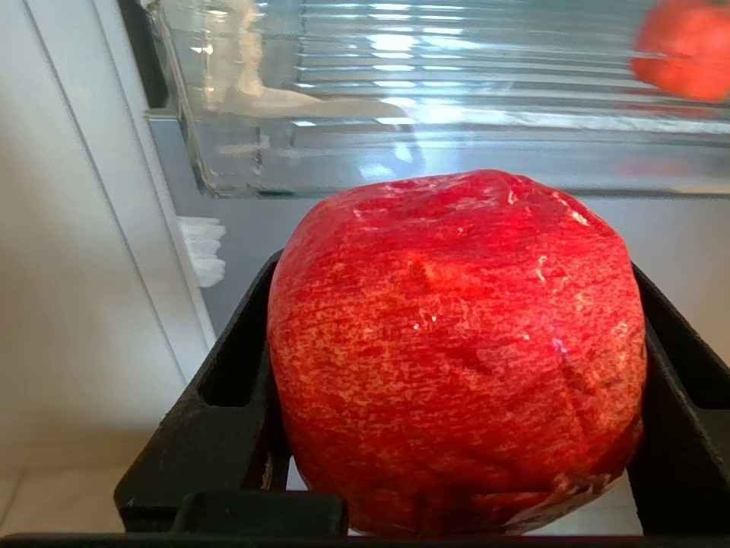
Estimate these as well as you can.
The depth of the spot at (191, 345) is 73 centimetres.
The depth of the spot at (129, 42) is 44 centimetres.
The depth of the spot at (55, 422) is 86 centimetres.
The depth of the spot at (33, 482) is 96 centimetres.
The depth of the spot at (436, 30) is 43 centimetres.
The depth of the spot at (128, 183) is 54 centimetres.
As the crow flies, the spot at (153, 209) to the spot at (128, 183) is 4 centimetres.
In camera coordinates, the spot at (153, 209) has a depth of 56 centimetres.
